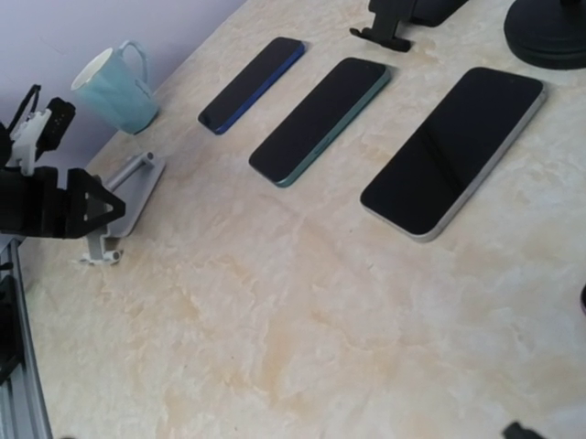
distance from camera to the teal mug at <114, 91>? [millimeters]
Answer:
596 mm
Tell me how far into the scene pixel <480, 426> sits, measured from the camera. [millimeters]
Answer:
210 mm
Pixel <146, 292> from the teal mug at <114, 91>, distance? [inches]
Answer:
12.3 in
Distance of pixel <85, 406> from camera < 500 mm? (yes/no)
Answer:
yes
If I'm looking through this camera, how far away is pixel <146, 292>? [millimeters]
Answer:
424 mm
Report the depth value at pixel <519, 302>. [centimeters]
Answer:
23.4 cm
